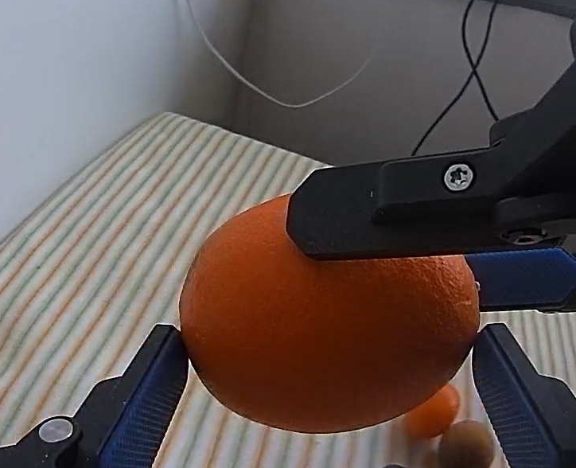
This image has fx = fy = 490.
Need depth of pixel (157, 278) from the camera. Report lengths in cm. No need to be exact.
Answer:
24 cm from the camera.
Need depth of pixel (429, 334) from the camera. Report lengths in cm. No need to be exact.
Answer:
10 cm from the camera.
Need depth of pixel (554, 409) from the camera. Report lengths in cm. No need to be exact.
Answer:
8 cm from the camera.
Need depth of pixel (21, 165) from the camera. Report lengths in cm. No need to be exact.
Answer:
23 cm from the camera.
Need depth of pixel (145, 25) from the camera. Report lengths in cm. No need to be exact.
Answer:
31 cm from the camera.
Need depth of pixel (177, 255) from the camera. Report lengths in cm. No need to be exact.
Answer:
25 cm from the camera.
